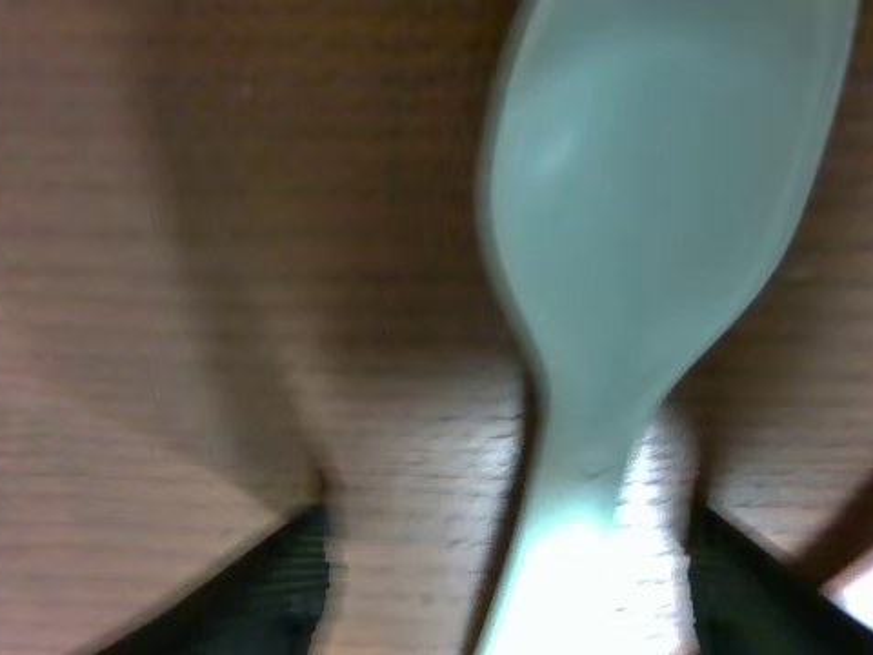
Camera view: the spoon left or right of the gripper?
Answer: right
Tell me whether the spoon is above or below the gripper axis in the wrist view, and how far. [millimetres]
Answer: up by 65
